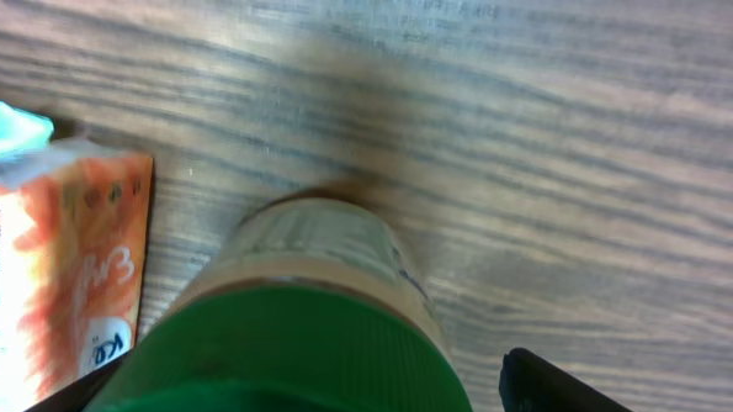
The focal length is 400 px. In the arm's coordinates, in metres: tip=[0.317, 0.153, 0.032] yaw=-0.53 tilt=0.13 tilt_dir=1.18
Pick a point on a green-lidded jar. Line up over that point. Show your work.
Green-lidded jar: pixel (274, 355)
Where the gripper would land: (337, 290)
Gap right in the picture ≈ -0.008 m
Gap up in the picture ≈ 0.027 m, after correcting for the viewing angle (in raw pixels, the point is below the landing spot)
Picture right, in the arm's axes = (cos(yaw), sin(yaw)) = (cos(-0.53), sin(-0.53)) = (0.863, -0.506)
Picture up, in the arm's axes = (-sin(yaw), cos(yaw)) = (0.506, 0.863)
Move = gap right × picture right + gap up × picture up = -0.008 × (0.863, -0.506) + 0.027 × (0.506, 0.863) = (0.007, 0.027) m
New position = tip + move = (0.317, 0.153) + (0.007, 0.027) = (0.324, 0.180) m
Distance to move = √(0.007² + 0.027²) = 0.028 m
Lined up to begin with (within 0.02 m)? 0.028 ≥ 0.02, so no
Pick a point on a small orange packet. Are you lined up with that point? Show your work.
Small orange packet: pixel (47, 207)
Where the gripper would land: (337, 290)
Gap right in the picture ≈ -0.058 m
Gap up in the picture ≈ 0.040 m
Picture right, in the arm's axes = (cos(yaw), sin(yaw)) = (cos(-0.53), sin(-0.53)) = (0.863, -0.506)
Picture up, in the arm's axes = (-sin(yaw), cos(yaw)) = (0.506, 0.863)
Move = gap right × picture right + gap up × picture up = -0.058 × (0.863, -0.506) + 0.040 × (0.506, 0.863) = (-0.030, 0.064) m
New position = tip + move = (0.317, 0.153) + (-0.030, 0.064) = (0.287, 0.217) m
Distance to move = √((-0.030)² + 0.064²) = 0.071 m
Lined up (within 0.02 m)? 0.071 ≥ 0.02, so no
